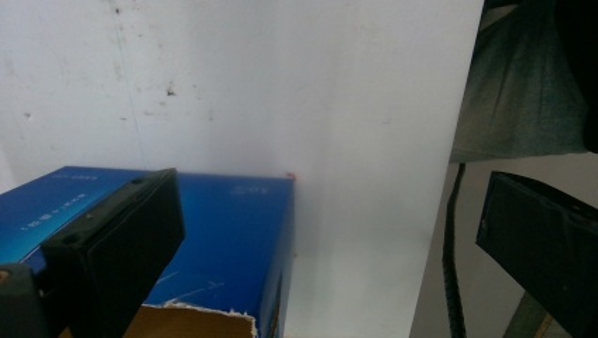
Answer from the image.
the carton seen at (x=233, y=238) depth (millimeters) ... 212
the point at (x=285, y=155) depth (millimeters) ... 292
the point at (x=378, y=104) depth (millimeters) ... 266
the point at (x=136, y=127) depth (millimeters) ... 296
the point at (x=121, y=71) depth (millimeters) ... 275
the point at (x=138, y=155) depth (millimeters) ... 308
